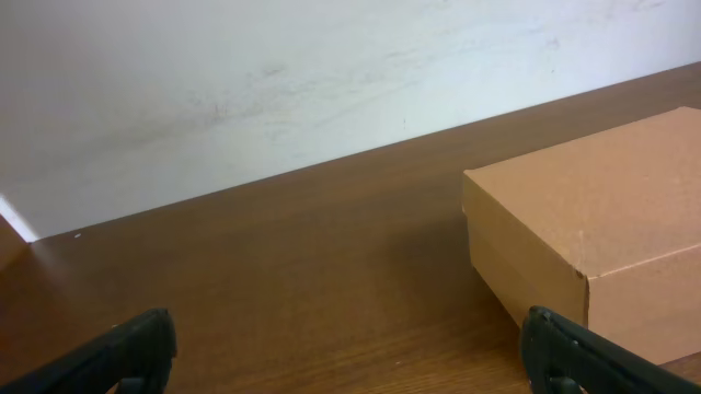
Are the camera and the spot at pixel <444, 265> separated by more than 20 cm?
yes
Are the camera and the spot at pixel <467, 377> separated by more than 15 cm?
yes
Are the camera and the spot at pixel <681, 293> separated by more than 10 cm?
yes
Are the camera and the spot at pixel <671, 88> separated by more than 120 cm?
no
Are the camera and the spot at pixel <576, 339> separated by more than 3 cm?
yes
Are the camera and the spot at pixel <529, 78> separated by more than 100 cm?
no
